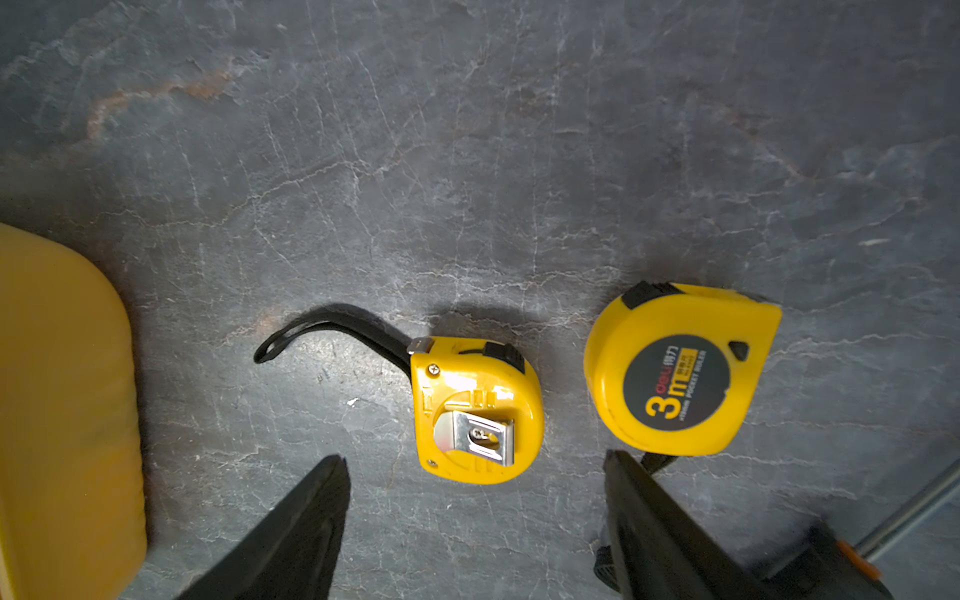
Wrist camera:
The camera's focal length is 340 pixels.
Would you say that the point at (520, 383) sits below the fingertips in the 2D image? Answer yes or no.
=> no
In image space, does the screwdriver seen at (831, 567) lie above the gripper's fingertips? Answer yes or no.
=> no
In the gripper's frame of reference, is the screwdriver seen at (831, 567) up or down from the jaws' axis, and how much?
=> down: 0.068 m
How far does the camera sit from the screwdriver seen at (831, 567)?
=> about 0.138 m
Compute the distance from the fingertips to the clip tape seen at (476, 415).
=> about 0.041 m
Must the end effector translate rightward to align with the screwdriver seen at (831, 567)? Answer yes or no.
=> yes
